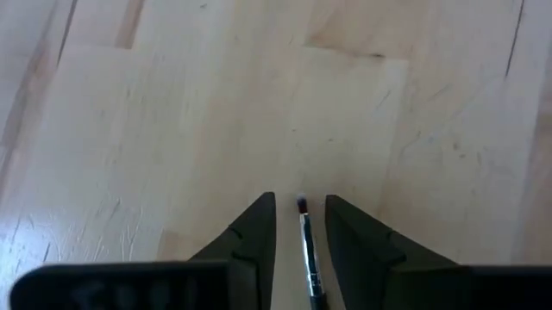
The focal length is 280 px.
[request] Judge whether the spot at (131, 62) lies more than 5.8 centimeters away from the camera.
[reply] yes
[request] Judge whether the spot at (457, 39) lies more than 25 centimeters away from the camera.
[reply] no
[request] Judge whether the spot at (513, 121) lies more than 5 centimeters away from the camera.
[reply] yes
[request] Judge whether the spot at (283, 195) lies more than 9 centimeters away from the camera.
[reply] yes
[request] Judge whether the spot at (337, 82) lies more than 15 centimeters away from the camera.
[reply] no
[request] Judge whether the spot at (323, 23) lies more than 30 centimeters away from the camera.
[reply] no
